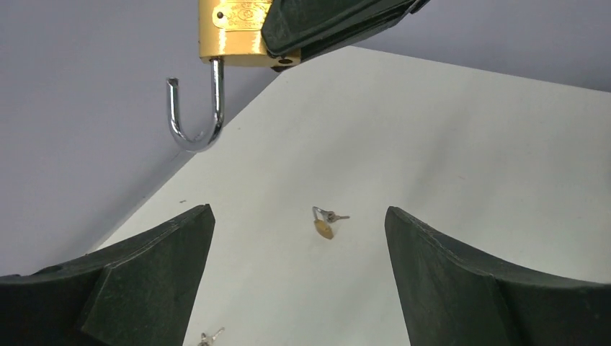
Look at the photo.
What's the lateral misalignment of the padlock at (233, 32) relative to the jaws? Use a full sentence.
Lining my fingers up with the padlock at (233, 32) takes a sideways move of 3.1 centimeters left.
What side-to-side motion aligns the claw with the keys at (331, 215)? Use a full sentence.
Laterally, the keys at (331, 215) lies away from the gripper tips by 3.7 centimeters right.
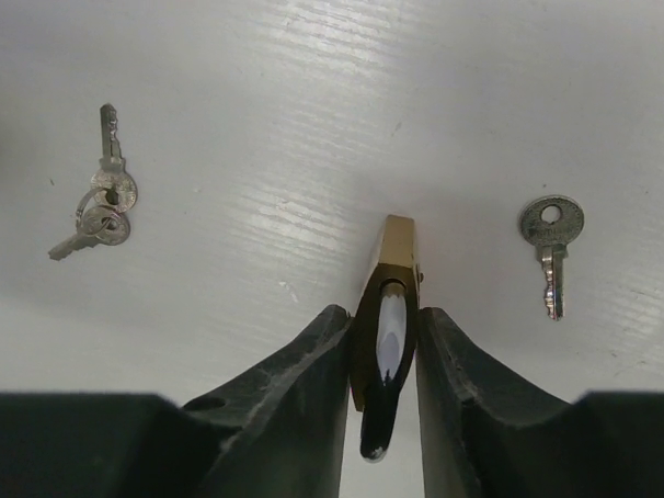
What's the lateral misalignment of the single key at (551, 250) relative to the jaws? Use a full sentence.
Lining my fingers up with the single key at (551, 250) takes a sideways move of 5.5 centimeters right.
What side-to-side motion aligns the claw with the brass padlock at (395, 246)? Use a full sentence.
Laterally, the brass padlock at (395, 246) lies away from the gripper tips by 0.4 centimeters right.
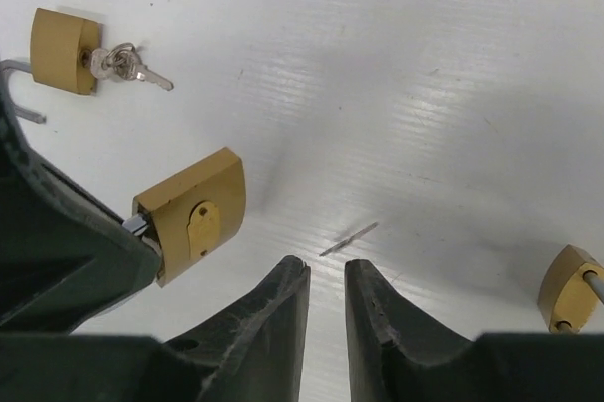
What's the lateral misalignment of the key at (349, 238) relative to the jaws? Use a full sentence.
Lining my fingers up with the key at (349, 238) takes a sideways move of 1.0 centimeters right.
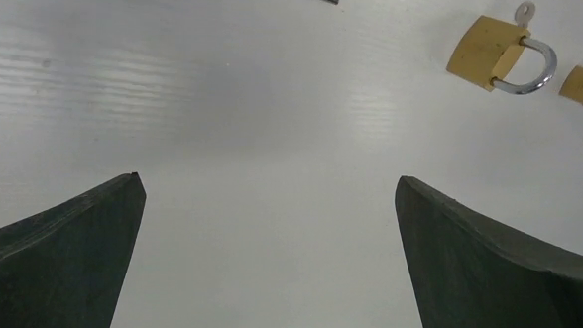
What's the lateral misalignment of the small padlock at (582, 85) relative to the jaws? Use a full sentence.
Lining my fingers up with the small padlock at (582, 85) takes a sideways move of 27.1 centimeters right.
